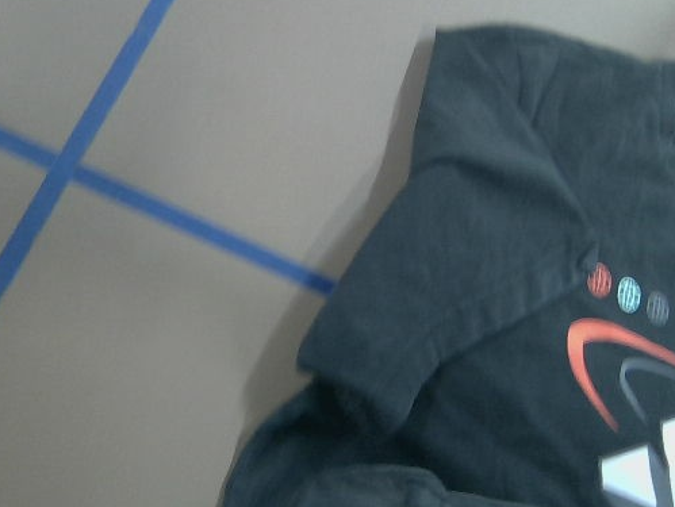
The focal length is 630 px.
The camera sees the surface at (618, 398) at a depth of 36.3 centimetres.
Of the surface at (333, 158) and the surface at (14, 319), the one sitting further away is the surface at (333, 158).
The surface at (645, 179) lies at roughly 41.1 centimetres from the camera.
Taking depth into account, the surface at (14, 319) and the surface at (599, 202) are 33.4 centimetres apart.
The photo places the surface at (521, 265) at a depth of 36.3 centimetres.
In camera coordinates, the surface at (667, 440) has a depth of 36.6 centimetres.
From the viewpoint of this photo, the surface at (599, 202) is 39.5 centimetres away.
